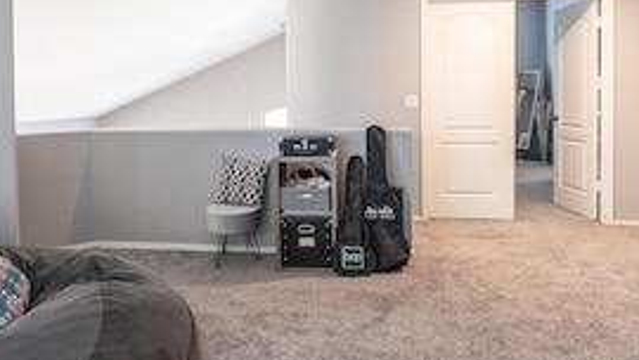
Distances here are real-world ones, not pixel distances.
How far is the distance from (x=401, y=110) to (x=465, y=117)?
2.01 ft

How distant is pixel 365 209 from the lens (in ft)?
11.4

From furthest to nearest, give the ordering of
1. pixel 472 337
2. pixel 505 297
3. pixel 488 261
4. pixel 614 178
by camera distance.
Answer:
pixel 614 178 → pixel 488 261 → pixel 505 297 → pixel 472 337

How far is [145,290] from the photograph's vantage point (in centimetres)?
216

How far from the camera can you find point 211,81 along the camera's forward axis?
875cm

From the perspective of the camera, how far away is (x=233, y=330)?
2625 millimetres

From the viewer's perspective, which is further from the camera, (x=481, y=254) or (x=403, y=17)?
(x=403, y=17)

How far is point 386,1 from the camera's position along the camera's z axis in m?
4.48

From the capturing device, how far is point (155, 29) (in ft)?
19.1

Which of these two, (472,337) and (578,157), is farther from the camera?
(578,157)

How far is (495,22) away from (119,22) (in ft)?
12.7

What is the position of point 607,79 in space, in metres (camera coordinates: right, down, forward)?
(2.54, -0.92, 4.35)

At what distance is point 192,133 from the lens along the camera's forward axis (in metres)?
3.76

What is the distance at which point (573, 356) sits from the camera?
2.34 metres

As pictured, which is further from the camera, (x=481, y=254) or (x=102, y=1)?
(x=102, y=1)

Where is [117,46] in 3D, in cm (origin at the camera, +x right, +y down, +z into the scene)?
(-237, -162, 577)

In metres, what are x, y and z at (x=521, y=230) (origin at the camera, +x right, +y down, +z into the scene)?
(1.72, 0.38, 4.38)

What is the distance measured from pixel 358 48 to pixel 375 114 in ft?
2.12

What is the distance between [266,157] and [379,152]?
0.85m

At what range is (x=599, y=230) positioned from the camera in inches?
170

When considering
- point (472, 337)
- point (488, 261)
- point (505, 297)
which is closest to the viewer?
point (472, 337)

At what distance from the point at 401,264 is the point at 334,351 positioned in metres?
1.16

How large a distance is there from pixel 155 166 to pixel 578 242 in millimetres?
3299
